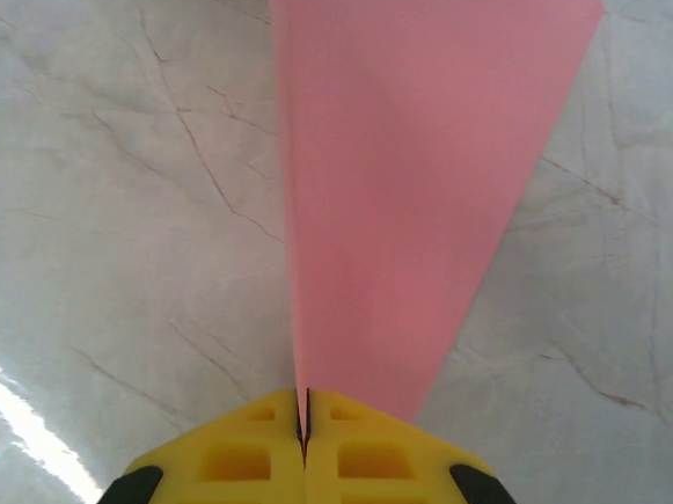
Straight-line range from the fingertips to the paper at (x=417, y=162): 7 cm.
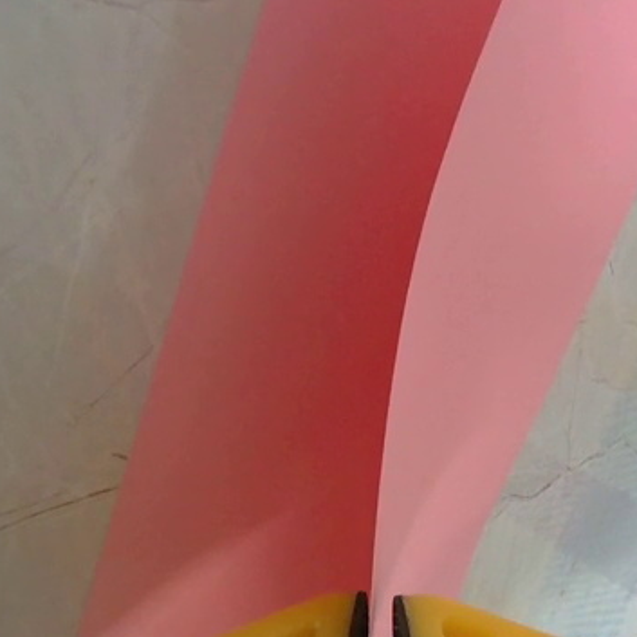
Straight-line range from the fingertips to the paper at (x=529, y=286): 7 cm.
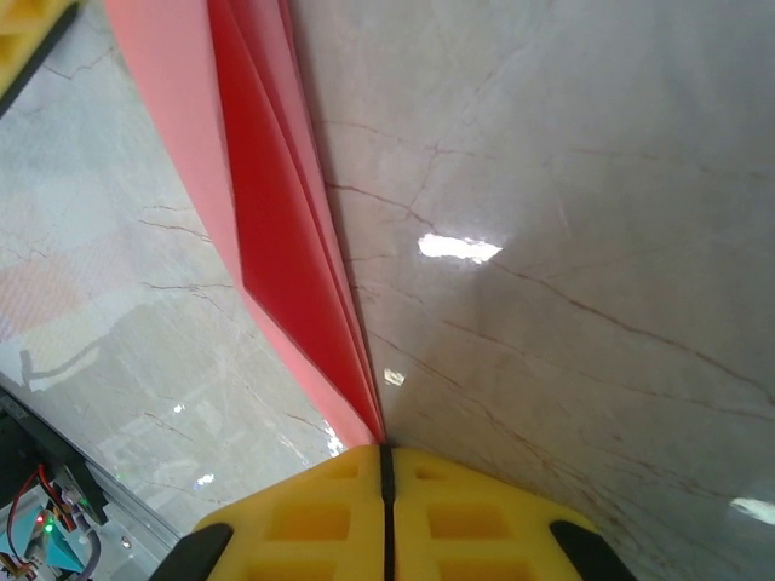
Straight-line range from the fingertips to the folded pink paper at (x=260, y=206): 6 cm.
